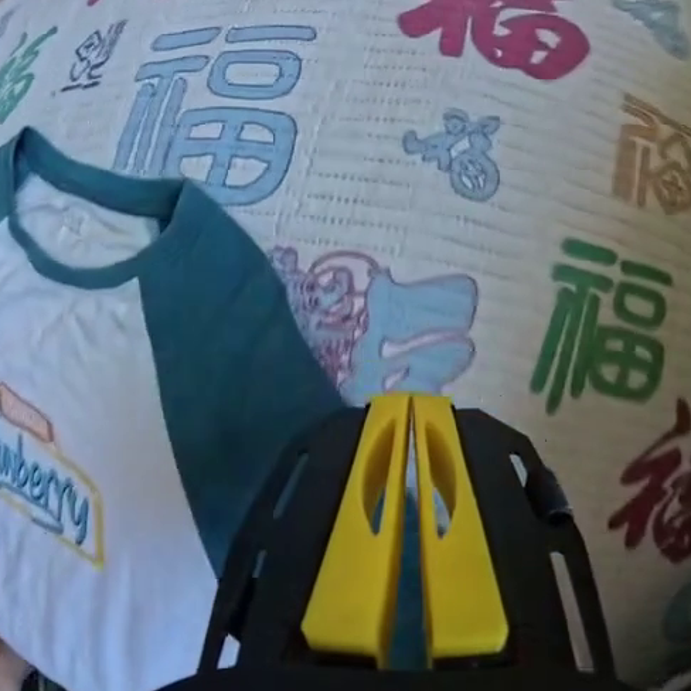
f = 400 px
Q: Tell me how far into the scene point x=535, y=350 sits, measured from the camera. No need to be exact.
A: 253mm
Q: In three-dimensional space, how far apart are point x=166, y=462 and point x=544, y=248? No need to be exact.
A: 322mm
Q: depth from camera for point x=664, y=612
No need to be exact.
A: 238mm
Q: Point x=445, y=329 to point x=535, y=350, how far? No need to be exact.
A: 65mm
